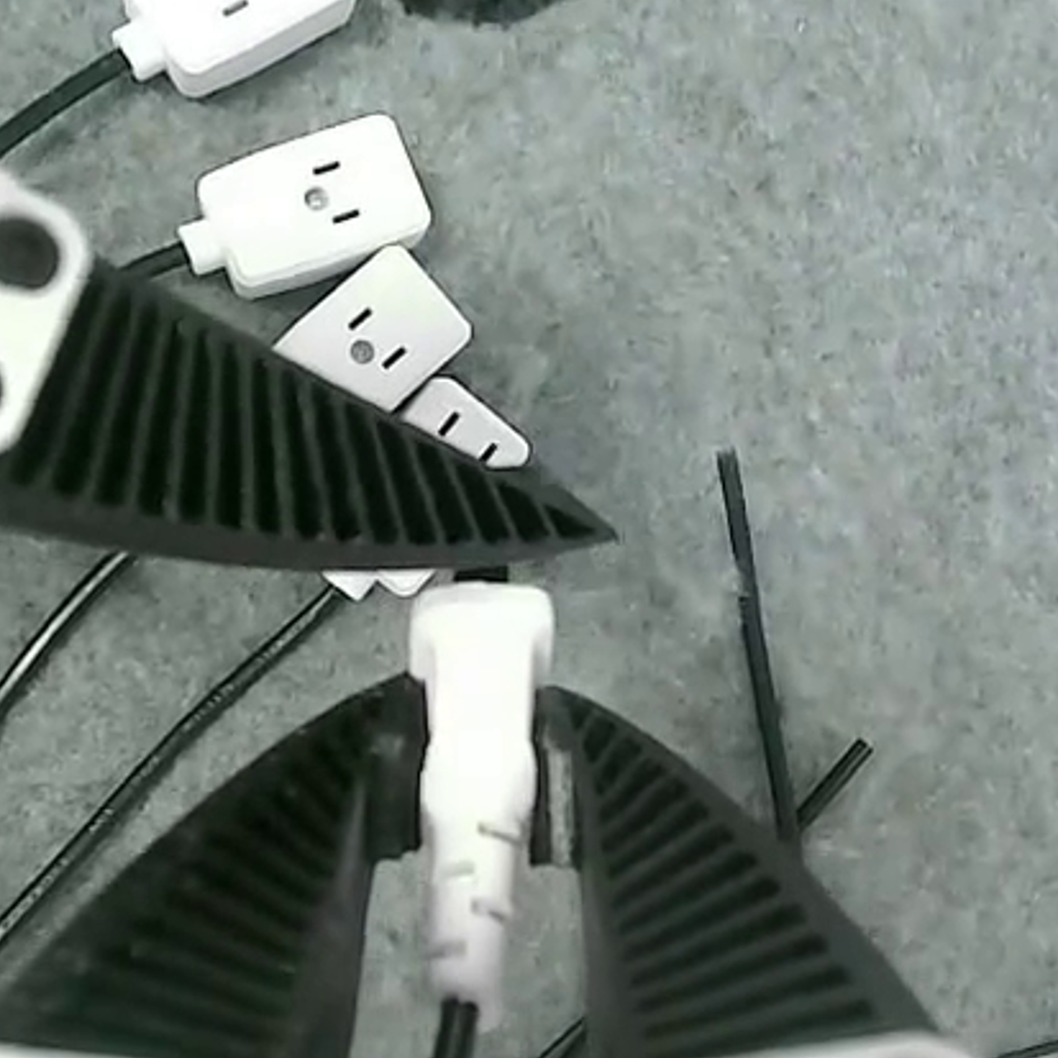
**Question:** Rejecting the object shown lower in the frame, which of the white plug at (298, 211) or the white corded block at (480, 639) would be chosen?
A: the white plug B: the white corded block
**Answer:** A

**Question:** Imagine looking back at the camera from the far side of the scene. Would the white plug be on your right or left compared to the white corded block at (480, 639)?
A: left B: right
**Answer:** B

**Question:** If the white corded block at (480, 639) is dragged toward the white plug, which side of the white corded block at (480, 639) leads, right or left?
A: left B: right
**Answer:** A

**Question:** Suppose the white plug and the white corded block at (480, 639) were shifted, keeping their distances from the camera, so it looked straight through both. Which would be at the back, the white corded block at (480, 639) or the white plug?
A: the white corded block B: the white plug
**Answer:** B

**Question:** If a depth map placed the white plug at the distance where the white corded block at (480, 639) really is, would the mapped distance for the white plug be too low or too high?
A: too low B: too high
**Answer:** A

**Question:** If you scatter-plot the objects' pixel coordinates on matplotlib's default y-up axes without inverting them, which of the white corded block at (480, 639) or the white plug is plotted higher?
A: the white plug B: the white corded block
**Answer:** B

